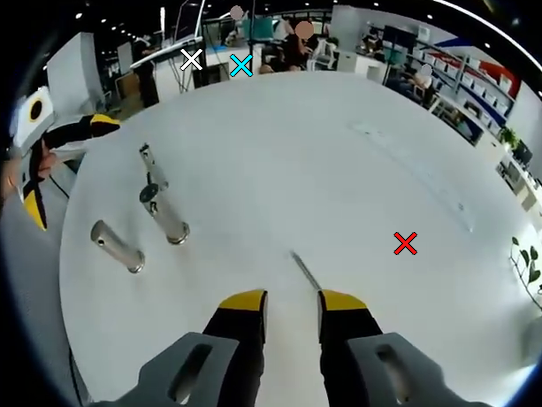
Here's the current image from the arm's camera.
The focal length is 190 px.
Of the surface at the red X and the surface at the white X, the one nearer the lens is the surface at the red X.
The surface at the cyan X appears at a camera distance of 158 cm.
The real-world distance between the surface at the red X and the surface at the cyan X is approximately 213 cm.
